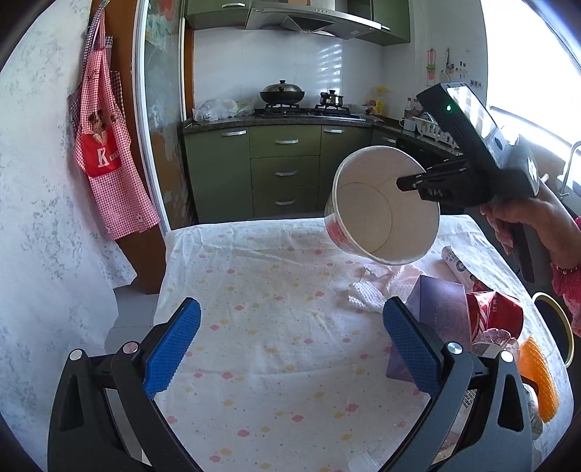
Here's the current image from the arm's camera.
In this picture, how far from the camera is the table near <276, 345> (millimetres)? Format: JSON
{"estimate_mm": 210}
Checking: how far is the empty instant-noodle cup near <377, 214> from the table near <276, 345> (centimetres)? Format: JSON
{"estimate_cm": 20.3}
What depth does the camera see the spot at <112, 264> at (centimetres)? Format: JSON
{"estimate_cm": 77.4}
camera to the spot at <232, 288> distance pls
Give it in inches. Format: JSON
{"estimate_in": 10.6}
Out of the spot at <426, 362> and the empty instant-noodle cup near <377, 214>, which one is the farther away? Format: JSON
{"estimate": "empty instant-noodle cup near <377, 214>"}
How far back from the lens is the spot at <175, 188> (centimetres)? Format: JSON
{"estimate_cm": 104.3}
